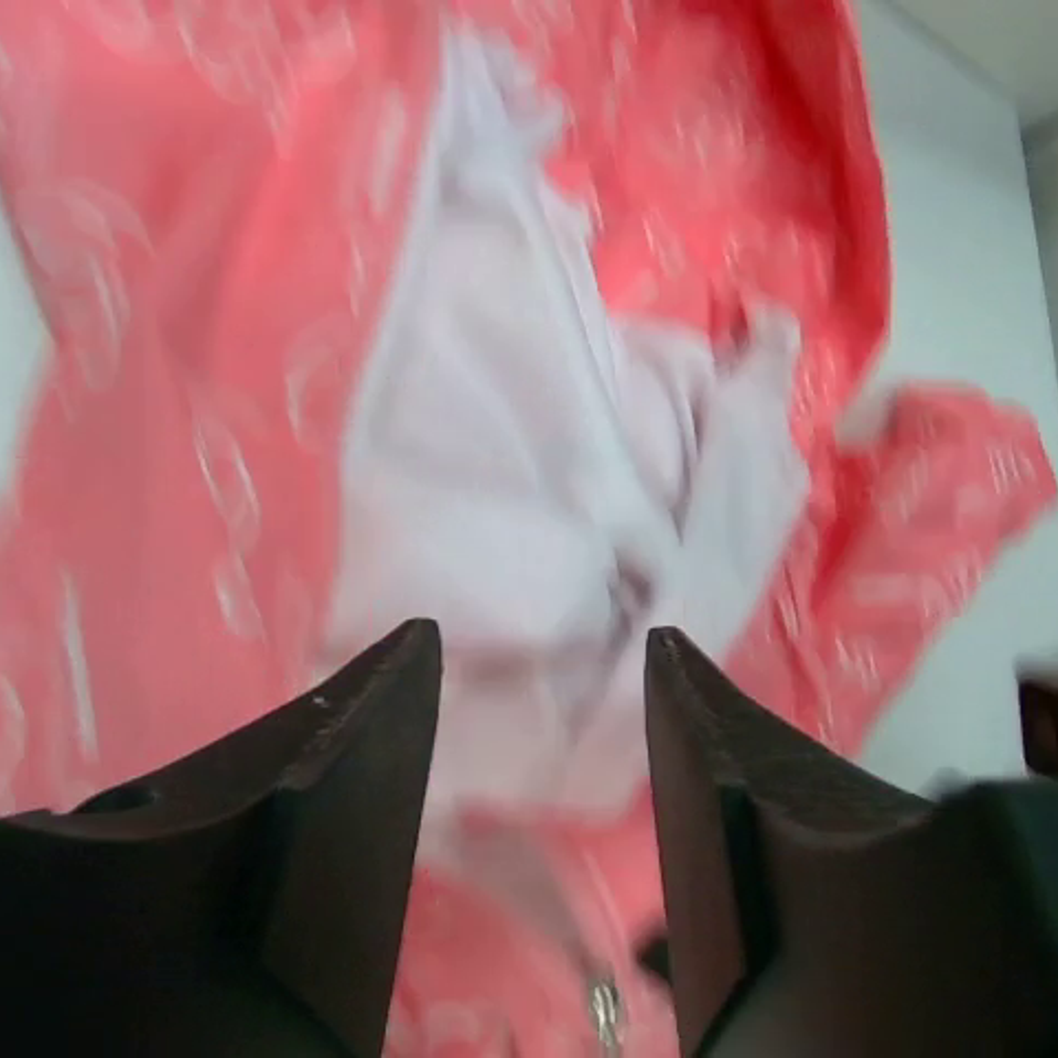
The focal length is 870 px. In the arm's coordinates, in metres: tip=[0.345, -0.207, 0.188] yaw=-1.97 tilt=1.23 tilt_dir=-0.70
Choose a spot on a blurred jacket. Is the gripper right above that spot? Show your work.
Blurred jacket: pixel (536, 444)
Spot straight below the gripper: (263, 684)
Error right in the image ≈ 0.096 m
Error up in the image ≈ 0.096 m
Image right, in the arm's axes = (cos(yaw), sin(yaw)) = (cos(-1.97), sin(-1.97)) = (-0.389, -0.921)
Image up, in the arm's axes = (-sin(yaw), cos(yaw)) = (0.921, -0.389)
Move = error right × image right + error up × image up = 0.096 × (-0.389, -0.921) + 0.096 × (0.921, -0.389) = (0.051, -0.126) m
Goal = tip + move = (0.345, -0.207) + (0.051, -0.126) = (0.396, -0.333) m
Distance to move = √(0.051² + (-0.126)²) = 0.136 m
Lined up (within 0.02 m)? 0.136 ≥ 0.02, so no
